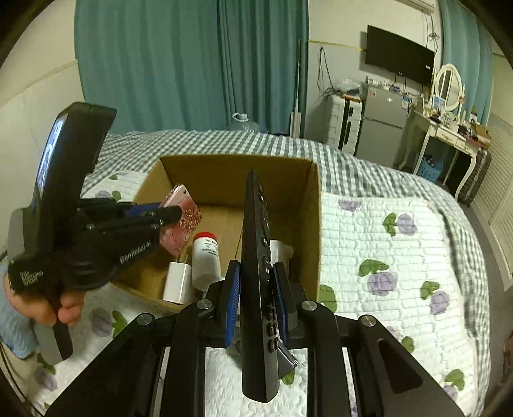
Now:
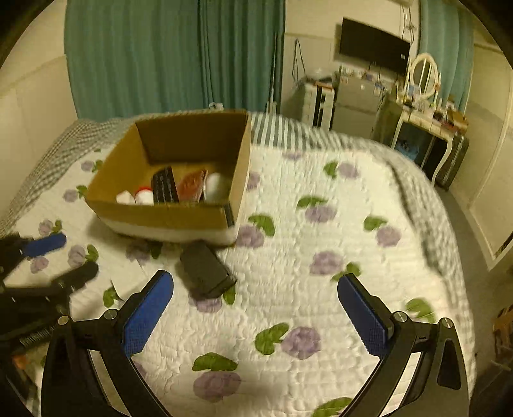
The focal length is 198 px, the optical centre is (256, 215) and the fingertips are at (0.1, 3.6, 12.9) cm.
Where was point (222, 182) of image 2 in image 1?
[283, 254]
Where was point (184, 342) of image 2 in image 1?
out of view
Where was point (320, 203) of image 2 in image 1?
[382, 269]
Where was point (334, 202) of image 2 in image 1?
[394, 267]
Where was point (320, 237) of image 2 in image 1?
[381, 311]
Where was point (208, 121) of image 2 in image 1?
[261, 166]
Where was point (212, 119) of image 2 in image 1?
[266, 164]
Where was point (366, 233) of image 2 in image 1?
[422, 301]
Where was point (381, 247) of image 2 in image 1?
[432, 316]
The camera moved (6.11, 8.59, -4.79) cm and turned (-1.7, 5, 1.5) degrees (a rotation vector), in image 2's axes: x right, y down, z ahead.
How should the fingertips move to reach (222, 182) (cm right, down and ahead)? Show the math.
In image 1: (283, 254)
Lens distortion: small
With the camera's turn undone = (283, 254) rotated by (1.7, -5, -1.5) degrees = (266, 247)
Disparity in y = 247 - 182 = 65 px
Pixels from centre = 247 - 215 = 32 px
Depth = (focal length · move down - pixels from centre · move ahead) / disparity = (198 · 8.59 - 32 · (-4.79)) / 65 = (1700.82 - (-153.28)) / 65 = 1854.1 / 65 = 28.5 cm
Right of the camera = (x - centre x) · depth / focal length = (222 - 256) · 28.5 / 198 = -4.9 cm
Down from the camera = (y - centre y) · depth / focal length = (182 - 215) · 28.5 / 198 = -4.8 cm
From the fingertips = (right, down, depth) - fingertips = (-4.9, -4.8, 28.5) - (0.1, 3.6, 12.9) = (-5.0, -8.4, 15.6) cm
Between the fingers? no
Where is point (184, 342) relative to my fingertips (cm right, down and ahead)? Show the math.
In image 1: out of view, so can't triangulate
Depth ≈ 18.1 cm
Right of the camera ≈ -8.2 cm
Down from the camera ≈ 14.5 cm
From the fingertips = (right, down, depth) - fingertips = (-8.2, 14.5, 18.1) - (0.1, 3.6, 12.9) = (-8.3, 10.9, 5.2) cm
Between the fingers? no
